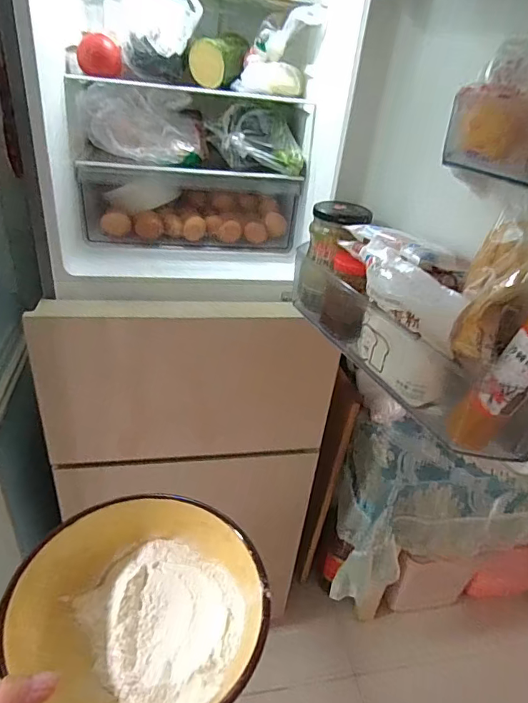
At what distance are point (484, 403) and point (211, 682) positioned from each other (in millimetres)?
325

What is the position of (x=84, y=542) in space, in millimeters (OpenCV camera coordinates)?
(-146, 156, 377)

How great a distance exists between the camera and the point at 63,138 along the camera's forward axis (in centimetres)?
74.2

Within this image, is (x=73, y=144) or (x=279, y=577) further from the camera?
(x=279, y=577)

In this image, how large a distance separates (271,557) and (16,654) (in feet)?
3.18

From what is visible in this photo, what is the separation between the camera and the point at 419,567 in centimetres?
132.9

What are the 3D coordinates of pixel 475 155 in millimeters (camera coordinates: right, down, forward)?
(194, -179, 422)

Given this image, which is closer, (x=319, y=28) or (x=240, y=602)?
(x=240, y=602)

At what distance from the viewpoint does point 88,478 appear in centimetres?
95.5

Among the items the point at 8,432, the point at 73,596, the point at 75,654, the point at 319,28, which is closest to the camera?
the point at 75,654

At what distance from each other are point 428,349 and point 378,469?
2.001ft

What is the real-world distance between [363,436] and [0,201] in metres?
0.92

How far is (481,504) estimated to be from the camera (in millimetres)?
1057

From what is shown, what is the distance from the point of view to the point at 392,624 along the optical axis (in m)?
1.36

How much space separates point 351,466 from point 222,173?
76.2cm

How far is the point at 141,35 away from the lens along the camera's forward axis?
2.518ft

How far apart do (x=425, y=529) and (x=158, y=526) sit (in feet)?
2.81

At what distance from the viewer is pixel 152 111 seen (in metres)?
0.88

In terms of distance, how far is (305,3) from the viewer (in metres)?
0.77

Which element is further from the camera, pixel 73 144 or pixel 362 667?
pixel 362 667

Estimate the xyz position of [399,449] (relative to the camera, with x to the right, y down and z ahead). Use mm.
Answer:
(313, 227, 1063)

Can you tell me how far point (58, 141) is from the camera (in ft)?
2.38

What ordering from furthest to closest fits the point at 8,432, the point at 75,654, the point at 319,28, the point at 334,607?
the point at 334,607
the point at 8,432
the point at 319,28
the point at 75,654
